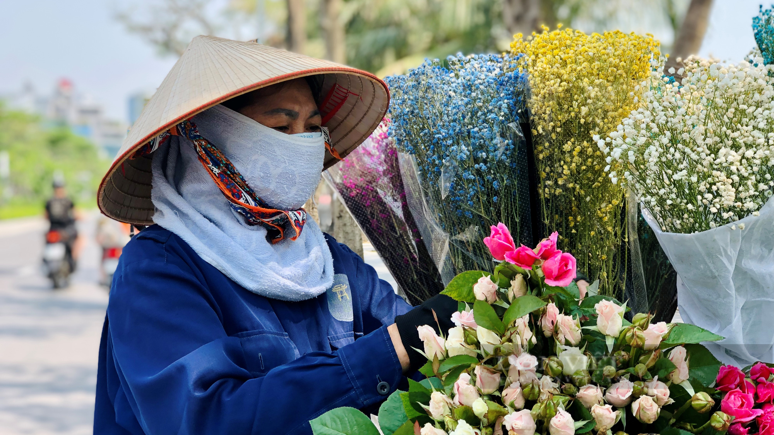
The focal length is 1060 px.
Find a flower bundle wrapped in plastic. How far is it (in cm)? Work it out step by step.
Location: (569, 127)
Edges: (578, 32), (601, 292)
Apparent size = sqrt((601 - 578)^2 + (292 - 32)^2) = 261 px
True size ≈ 37.6 cm
Depth = focal length * true size / apparent size = 1060 * 37.6 / 261 = 152.7 cm
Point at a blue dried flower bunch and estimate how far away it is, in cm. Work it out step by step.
Location: (465, 147)
Edges: (448, 57), (488, 265)
Apparent size = sqrt((488 - 448)^2 + (265 - 57)^2) = 212 px
True size ≈ 31.6 cm
Depth = focal length * true size / apparent size = 1060 * 31.6 / 212 = 158.0 cm
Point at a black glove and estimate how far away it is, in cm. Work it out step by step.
Location: (424, 319)
Edges: (405, 351), (446, 295)
Apparent size = sqrt((446 - 405)^2 + (351 - 295)^2) = 69 px
True size ≈ 9.1 cm
Depth = focal length * true size / apparent size = 1060 * 9.1 / 69 = 139.8 cm
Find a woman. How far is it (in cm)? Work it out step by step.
Location: (246, 256)
Edges: (240, 432), (252, 43)
Apparent size = sqrt((252 - 240)^2 + (432 - 43)^2) = 389 px
True size ≈ 56.7 cm
Depth = focal length * true size / apparent size = 1060 * 56.7 / 389 = 154.5 cm
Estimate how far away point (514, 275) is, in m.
1.253
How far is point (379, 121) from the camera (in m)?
1.775
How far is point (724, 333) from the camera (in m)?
1.440
